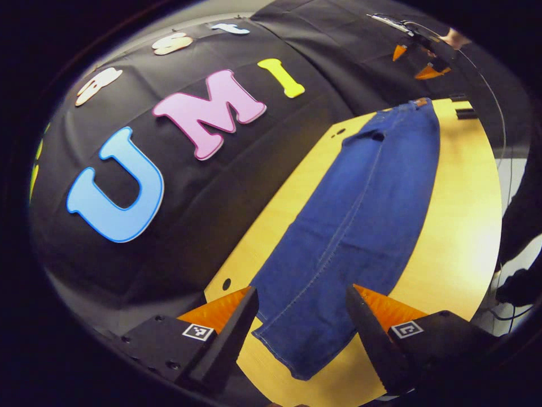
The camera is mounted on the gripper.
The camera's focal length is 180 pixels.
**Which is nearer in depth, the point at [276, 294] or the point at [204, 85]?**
point at [276, 294]

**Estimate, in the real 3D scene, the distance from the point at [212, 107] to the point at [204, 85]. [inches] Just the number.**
3.9

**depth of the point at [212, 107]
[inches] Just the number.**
18.0

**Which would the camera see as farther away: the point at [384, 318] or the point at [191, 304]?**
point at [191, 304]

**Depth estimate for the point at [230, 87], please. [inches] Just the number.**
17.8

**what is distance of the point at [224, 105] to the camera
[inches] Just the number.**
18.6

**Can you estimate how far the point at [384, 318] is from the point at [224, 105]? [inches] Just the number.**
24.3

